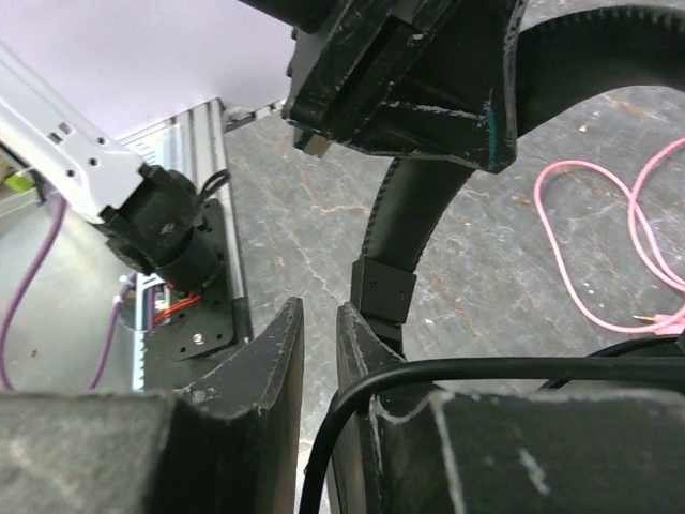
Would you say the spot at pixel (226, 153) sits under 30 centimeters away from the camera?
Answer:
no
How far is the spot at pixel (226, 153) located from the spot at pixel (275, 463) in centimeters? Digits only.
Answer:
58.6
Need the camera-distance difference: the spot at pixel (156, 381) minus the spot at pixel (264, 485). Measure in centimeters. Digits only.
Answer:
38.2
Let me check the distance from the spot at pixel (405, 262) to the spot at pixel (551, 253). Measure in centimeters. Digits only.
Answer:
24.8
need distance the spot at pixel (264, 485) to the spot at pixel (156, 381)
Measure in centimeters. Digits only.
Answer:
42.8
Judge whether the spot at pixel (551, 253) lies more than 55 centimeters away from the camera.
Answer:
no
Estimate the distance between the camera and the spot at pixel (6, 97). Measure in centimeters. Digits only.
Answer:
32.0
